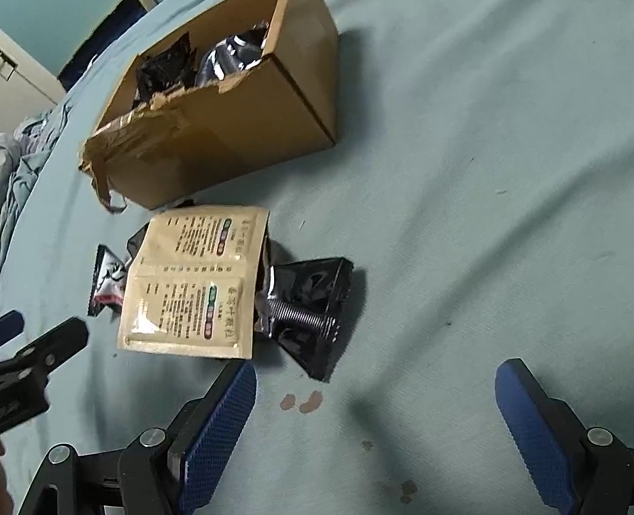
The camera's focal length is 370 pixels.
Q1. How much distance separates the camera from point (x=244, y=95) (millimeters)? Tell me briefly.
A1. The range from the camera to point (x=244, y=95) is 162 mm.

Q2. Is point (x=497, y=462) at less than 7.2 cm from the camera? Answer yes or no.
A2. no

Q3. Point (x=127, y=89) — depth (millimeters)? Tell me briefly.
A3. Along the camera's viewing axis, point (x=127, y=89) is 254 mm out.

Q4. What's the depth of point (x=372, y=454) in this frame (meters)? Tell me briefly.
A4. Measured from the camera, point (x=372, y=454) is 0.14 m away.

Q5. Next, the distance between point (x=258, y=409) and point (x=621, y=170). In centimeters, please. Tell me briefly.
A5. The direct distance between point (x=258, y=409) and point (x=621, y=170) works out to 21 cm.

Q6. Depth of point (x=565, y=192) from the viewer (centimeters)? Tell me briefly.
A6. Seen from the camera, point (x=565, y=192) lies at a depth of 13 cm.

